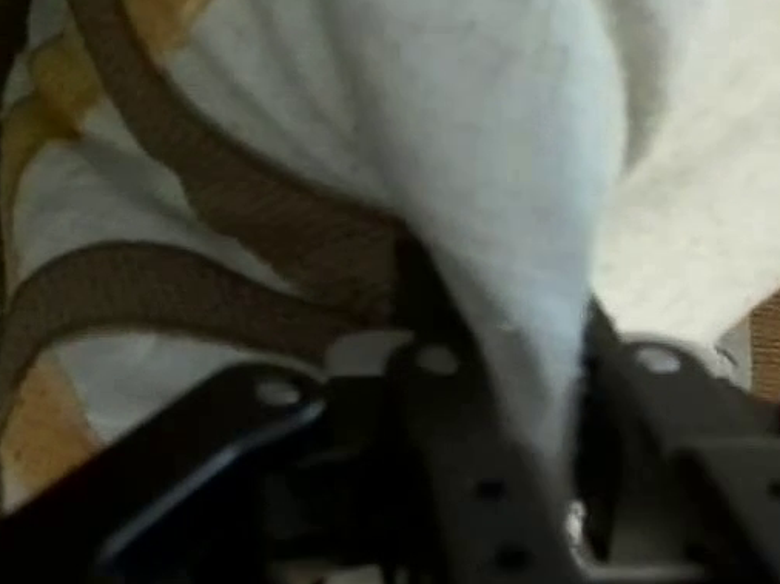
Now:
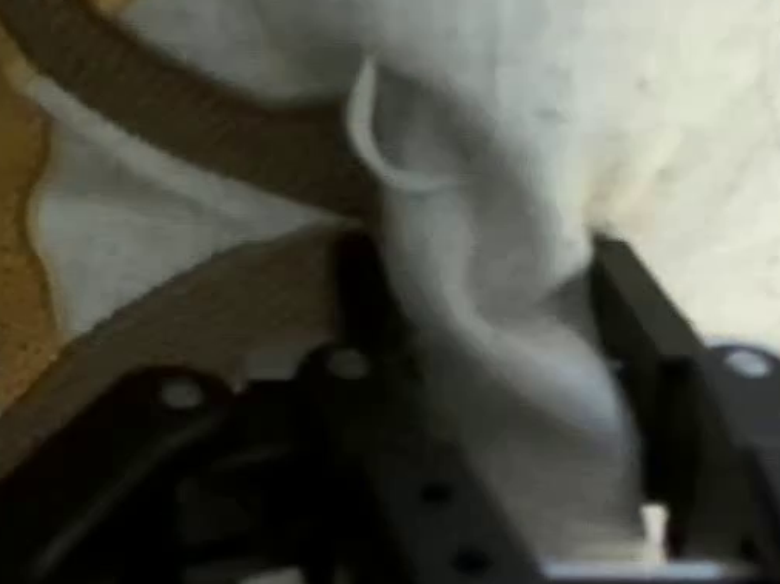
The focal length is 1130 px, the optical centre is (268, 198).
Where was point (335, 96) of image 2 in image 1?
moved
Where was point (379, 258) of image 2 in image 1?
moved
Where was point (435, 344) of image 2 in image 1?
moved
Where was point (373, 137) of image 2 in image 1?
moved
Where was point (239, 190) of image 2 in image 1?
moved
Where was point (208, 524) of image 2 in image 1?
on the gripper
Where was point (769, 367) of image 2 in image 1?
on the gripper
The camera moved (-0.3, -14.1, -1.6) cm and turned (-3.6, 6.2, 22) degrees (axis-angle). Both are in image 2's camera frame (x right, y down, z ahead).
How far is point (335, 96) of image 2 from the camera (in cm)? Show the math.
In image 1: it moved, so can't triangulate
Estimated depth: about 14.1 cm
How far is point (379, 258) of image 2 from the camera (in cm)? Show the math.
In image 1: it moved, so can't triangulate
Estimated depth: about 14.9 cm
